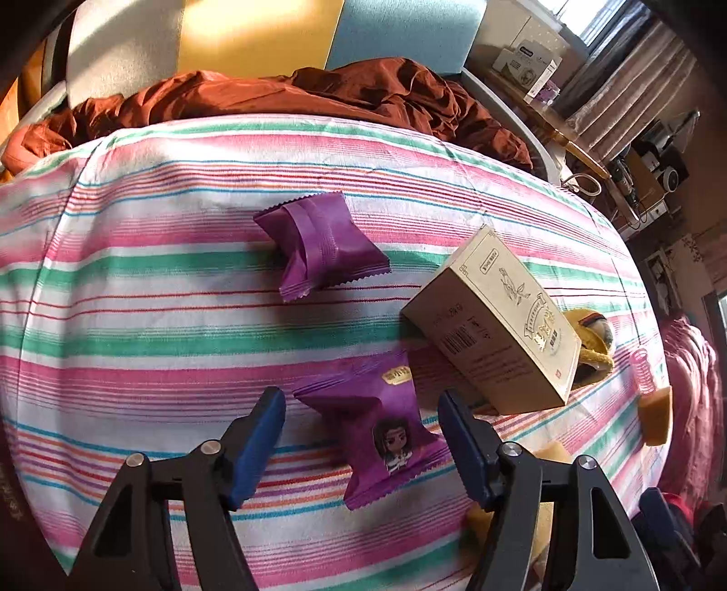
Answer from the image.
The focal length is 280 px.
Query: When you look at this photo, can you tell me which of the two, the spot at pixel (231, 96) or the spot at pixel (174, 146), is positioned farther away from the camera that took it?
Result: the spot at pixel (231, 96)
Query: Which of the spot at pixel (574, 230) or the spot at pixel (432, 373) is the shorter distance from the camera?
Result: the spot at pixel (432, 373)
Query: What's the depth to the spot at pixel (156, 164)?
Result: 5.4 inches
Query: Which one is closer to the lens, the spot at pixel (514, 205) or the spot at pixel (196, 279), in this image?
Result: the spot at pixel (196, 279)
